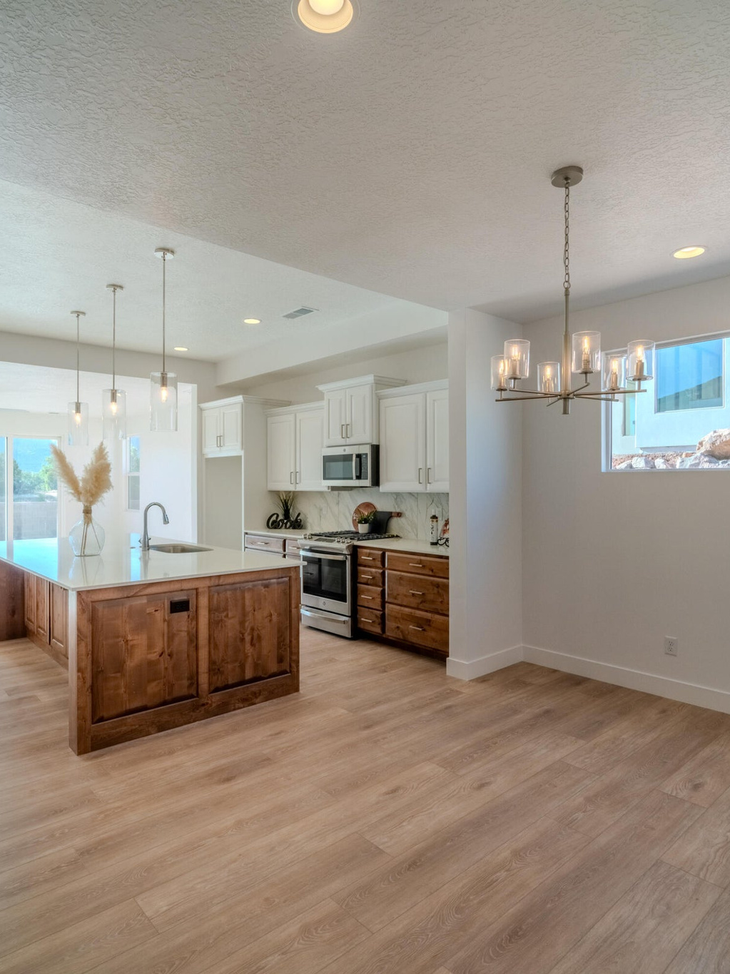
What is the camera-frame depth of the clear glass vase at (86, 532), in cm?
430.1
